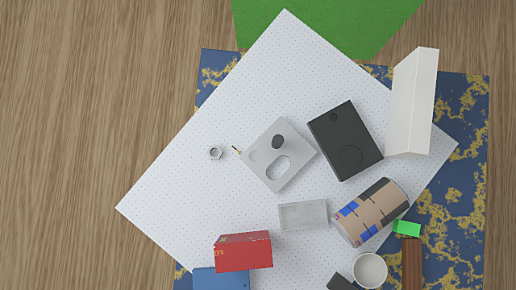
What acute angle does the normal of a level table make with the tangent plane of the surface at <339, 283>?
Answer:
about 89°
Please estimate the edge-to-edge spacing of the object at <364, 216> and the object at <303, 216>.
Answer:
about 0.6 cm
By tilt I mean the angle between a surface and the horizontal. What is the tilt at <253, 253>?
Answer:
about 0°
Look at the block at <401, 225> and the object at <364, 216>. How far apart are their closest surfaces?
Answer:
about 1.0 cm
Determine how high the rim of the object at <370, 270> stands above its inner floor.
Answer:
about 2.1 cm
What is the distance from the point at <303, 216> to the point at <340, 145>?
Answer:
about 14.3 cm
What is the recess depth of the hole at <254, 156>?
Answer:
about 0.4 cm
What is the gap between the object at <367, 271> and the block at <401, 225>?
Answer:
about 5.0 cm
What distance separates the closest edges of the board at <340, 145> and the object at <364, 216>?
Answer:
about 2.7 cm
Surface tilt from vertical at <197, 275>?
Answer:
about 90°
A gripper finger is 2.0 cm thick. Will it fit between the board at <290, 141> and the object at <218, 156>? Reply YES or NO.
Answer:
YES
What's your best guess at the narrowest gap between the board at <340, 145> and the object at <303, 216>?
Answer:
about 4.2 cm
